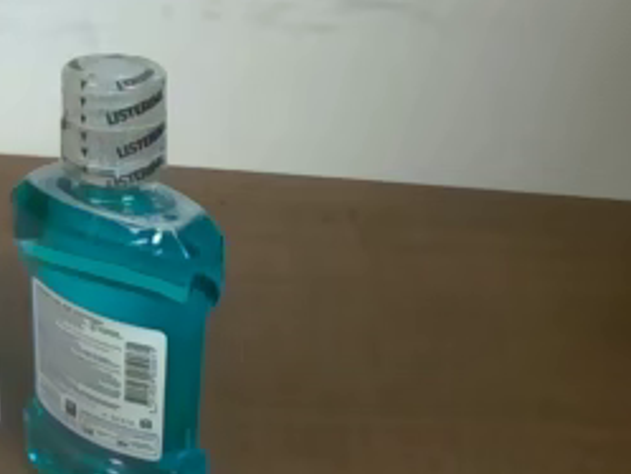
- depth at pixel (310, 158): 636 millimeters
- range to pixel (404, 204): 620 millimeters
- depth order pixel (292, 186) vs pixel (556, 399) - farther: pixel (292, 186)
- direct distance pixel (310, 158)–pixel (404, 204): 80 millimeters
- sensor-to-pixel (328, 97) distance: 614 millimeters
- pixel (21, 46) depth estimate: 568 millimeters
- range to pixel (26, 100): 587 millimeters
